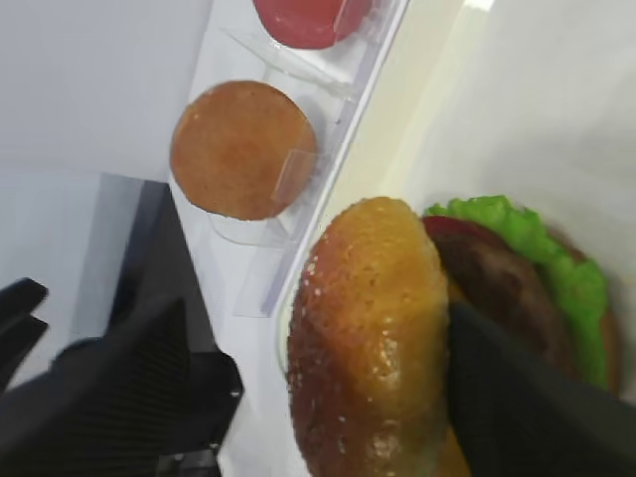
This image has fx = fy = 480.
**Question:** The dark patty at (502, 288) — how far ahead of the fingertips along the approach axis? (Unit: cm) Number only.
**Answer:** 2.7

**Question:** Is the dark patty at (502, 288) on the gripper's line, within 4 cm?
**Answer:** No.

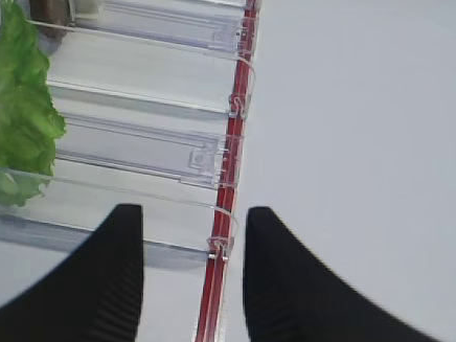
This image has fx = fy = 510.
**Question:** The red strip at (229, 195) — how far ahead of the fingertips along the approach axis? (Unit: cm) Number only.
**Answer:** 17.9

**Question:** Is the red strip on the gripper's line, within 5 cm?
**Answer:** No.

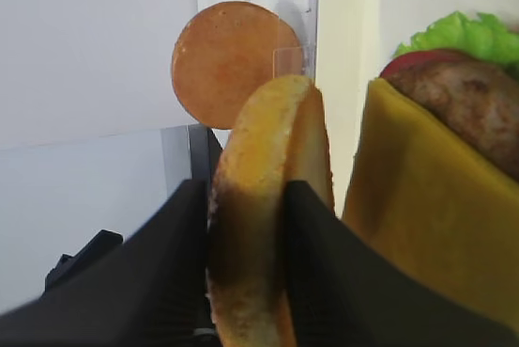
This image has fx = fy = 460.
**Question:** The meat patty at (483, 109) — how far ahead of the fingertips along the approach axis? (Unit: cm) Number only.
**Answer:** 1.5

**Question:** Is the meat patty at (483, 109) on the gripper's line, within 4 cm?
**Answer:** No.

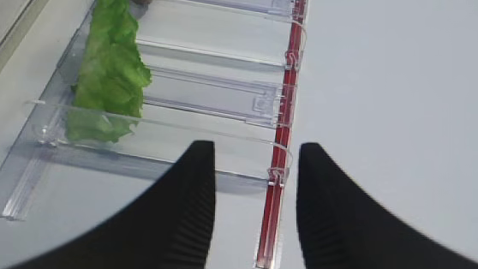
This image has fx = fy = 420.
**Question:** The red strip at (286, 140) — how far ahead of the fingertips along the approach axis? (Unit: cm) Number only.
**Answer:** 17.3

